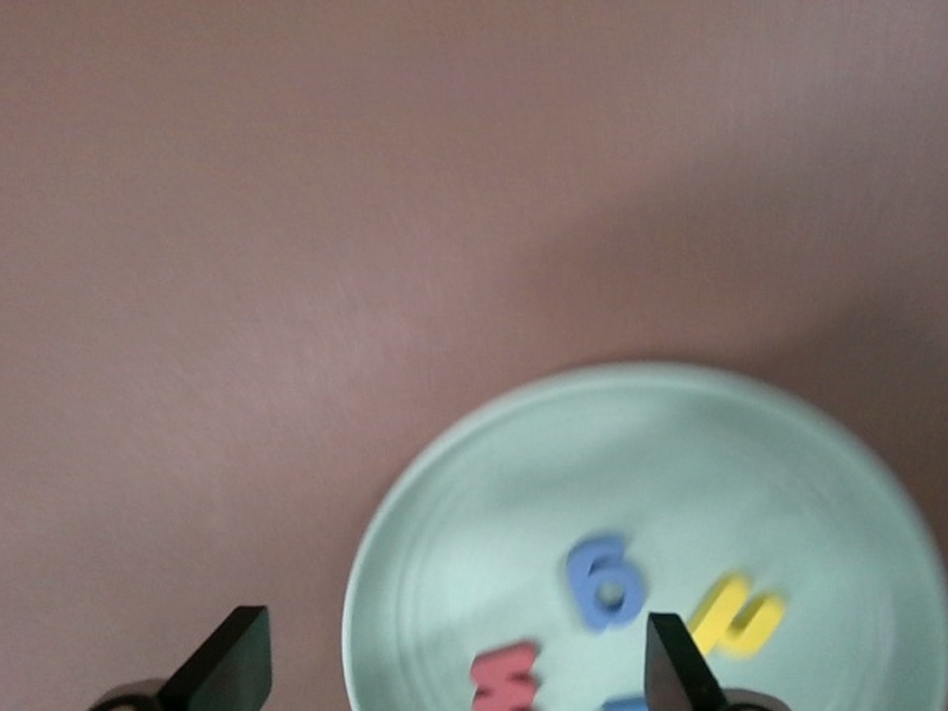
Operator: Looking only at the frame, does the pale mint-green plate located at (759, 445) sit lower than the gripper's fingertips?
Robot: No.
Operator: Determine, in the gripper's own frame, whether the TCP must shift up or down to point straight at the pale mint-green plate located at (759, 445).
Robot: Up.
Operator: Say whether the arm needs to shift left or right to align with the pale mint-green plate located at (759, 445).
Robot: Right.
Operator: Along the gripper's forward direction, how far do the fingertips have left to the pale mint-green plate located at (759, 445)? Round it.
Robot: Roughly 0.05 m.
